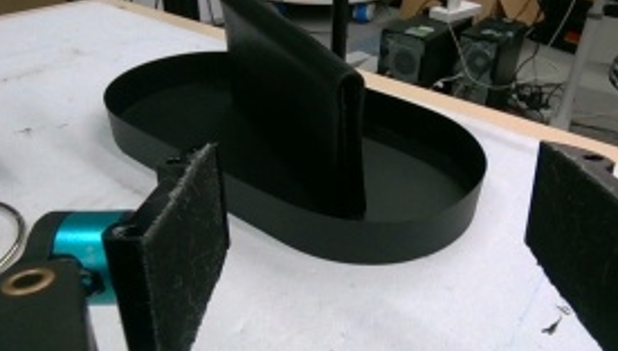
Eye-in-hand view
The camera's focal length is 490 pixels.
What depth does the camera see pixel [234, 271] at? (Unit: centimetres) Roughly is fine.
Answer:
I'd say 26 centimetres.
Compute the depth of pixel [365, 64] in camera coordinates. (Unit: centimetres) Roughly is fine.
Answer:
Looks like 194 centimetres.
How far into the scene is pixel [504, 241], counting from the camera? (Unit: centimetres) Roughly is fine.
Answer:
Somewhere near 28 centimetres.
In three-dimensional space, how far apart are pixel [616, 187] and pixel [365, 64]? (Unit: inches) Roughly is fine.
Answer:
Just about 75 inches.
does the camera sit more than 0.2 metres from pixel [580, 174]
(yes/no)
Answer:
No
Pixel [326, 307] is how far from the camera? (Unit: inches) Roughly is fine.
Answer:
Somewhere near 9 inches.
